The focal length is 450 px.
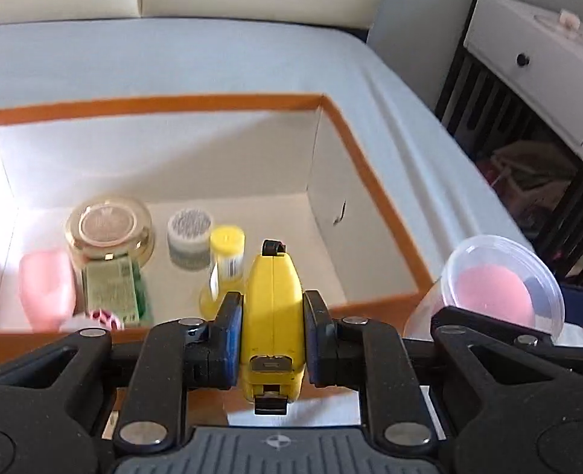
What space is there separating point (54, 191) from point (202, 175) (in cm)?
13.7

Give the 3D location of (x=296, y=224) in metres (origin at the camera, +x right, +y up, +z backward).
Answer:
(0.005, 0.011, -0.410)

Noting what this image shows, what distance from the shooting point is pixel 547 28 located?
730mm

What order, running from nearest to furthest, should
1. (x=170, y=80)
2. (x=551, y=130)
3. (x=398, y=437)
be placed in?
(x=398, y=437) → (x=170, y=80) → (x=551, y=130)

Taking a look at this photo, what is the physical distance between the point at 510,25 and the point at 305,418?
33.55 inches

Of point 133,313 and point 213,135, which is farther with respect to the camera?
point 213,135

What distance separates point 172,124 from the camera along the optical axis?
34.8cm

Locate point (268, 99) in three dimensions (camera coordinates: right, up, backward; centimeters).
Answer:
(-1.9, 11.1, -35.3)

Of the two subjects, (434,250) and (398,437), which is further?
(434,250)

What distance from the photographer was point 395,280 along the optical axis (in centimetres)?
27.1

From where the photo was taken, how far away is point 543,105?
73.1 cm

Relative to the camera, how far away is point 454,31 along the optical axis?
0.94 metres

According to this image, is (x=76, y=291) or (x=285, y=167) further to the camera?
(x=285, y=167)

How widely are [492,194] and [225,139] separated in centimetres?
32.9

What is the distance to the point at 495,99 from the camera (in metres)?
1.09

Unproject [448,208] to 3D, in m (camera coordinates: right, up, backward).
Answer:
(0.169, 0.029, -0.464)

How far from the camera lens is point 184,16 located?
2.371ft

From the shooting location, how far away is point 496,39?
82.4 cm

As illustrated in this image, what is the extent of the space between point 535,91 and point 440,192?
1.519 feet

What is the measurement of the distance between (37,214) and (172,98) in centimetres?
17.2

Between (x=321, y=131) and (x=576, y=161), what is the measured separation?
56.9 centimetres

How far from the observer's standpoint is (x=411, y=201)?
46.0cm

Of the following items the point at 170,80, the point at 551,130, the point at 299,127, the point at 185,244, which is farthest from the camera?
the point at 551,130
